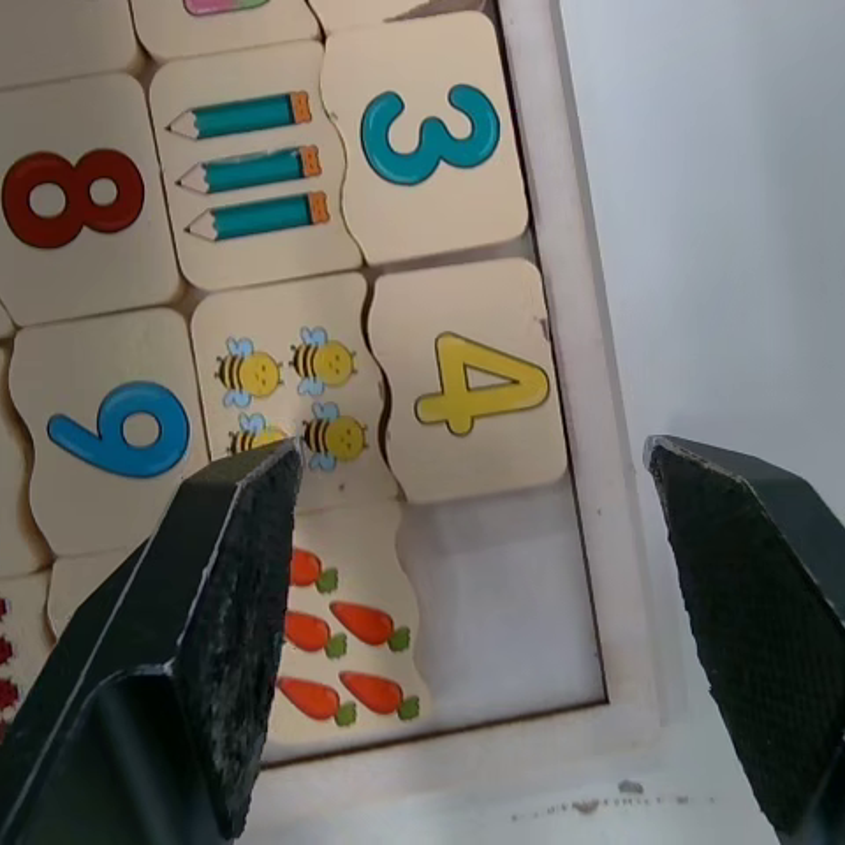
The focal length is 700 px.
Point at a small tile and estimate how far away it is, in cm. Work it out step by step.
Location: (462, 344)
Opposite edges: (450, 266), (482, 493)
Span in pixels = √((482 - 450)² + (493 - 266)²) = 229 px
Physical span ≈ 3.6 cm
Distance = focal length × physical span / span in pixels = 700 × 3.6 / 229 = 11.0 cm
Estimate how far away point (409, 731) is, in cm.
11.4
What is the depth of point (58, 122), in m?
0.105
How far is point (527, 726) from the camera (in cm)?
11.5
